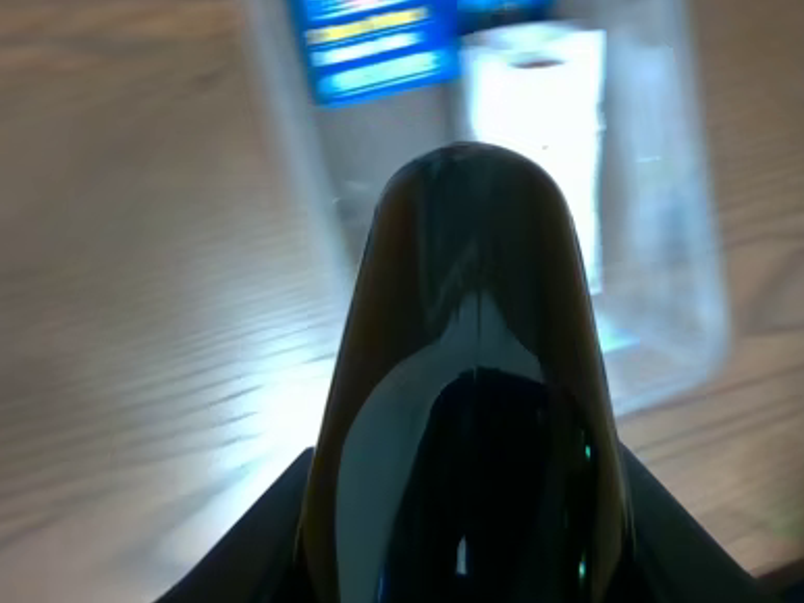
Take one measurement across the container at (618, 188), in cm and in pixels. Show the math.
Physical size ≈ 20.0 cm
Edges: (283, 156), (695, 101)
Size in pixels = √((695 − 283)² + (156 − 101)²) = 416 px
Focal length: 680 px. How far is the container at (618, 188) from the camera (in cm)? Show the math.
Depth = focal length × physical size / size in pixels = 680 × 20.0 / 416 = 32.7 cm
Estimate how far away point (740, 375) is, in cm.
36.9
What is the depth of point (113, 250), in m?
0.288
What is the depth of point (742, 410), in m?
0.373
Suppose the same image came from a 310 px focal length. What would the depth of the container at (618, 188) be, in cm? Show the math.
Depth = focal length × physical size / size in pixels = 310 × 20.0 / 416 = 14.9 cm
